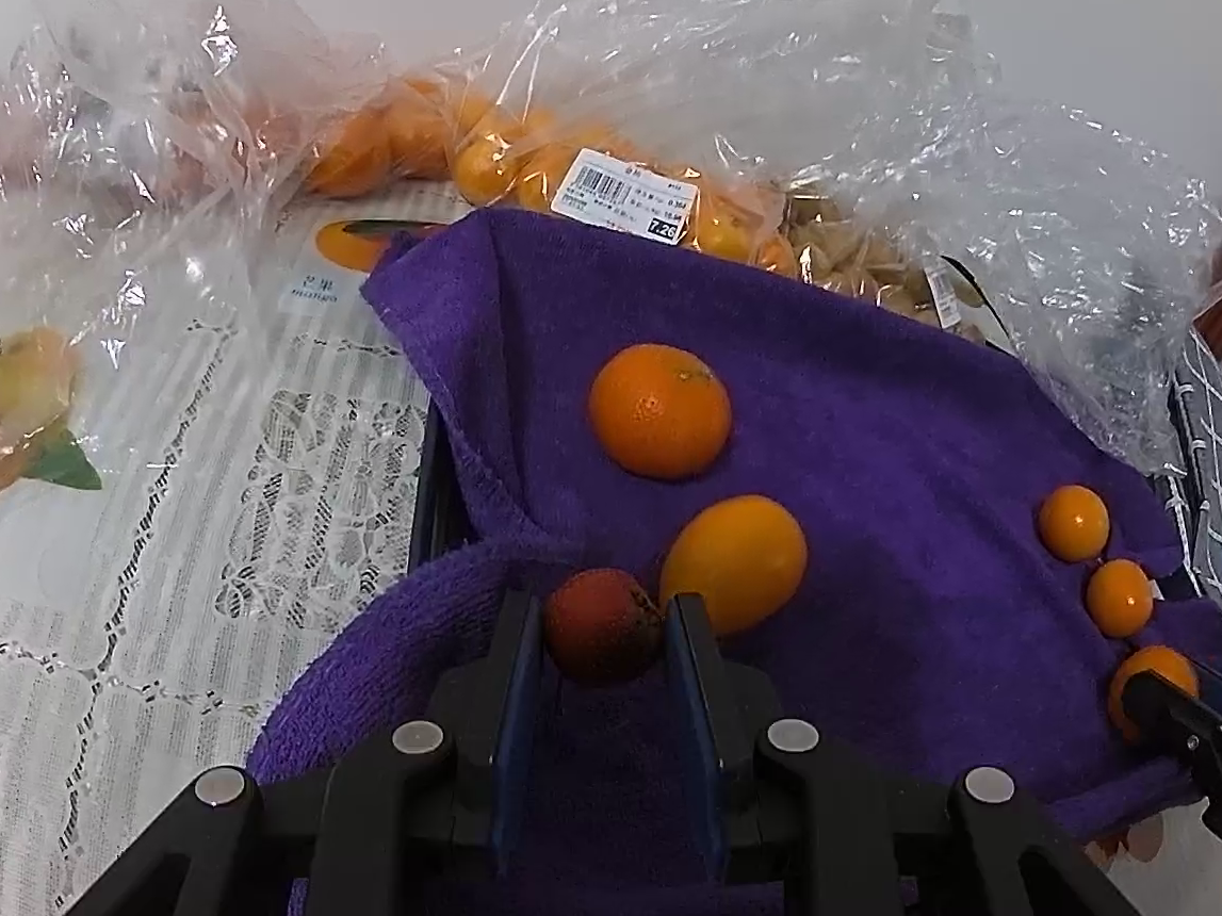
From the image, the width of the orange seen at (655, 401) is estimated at 4 centimeters.
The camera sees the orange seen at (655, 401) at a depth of 18 centimeters.
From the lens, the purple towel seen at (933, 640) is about 18 centimeters away.
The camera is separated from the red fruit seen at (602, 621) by 11 centimeters.
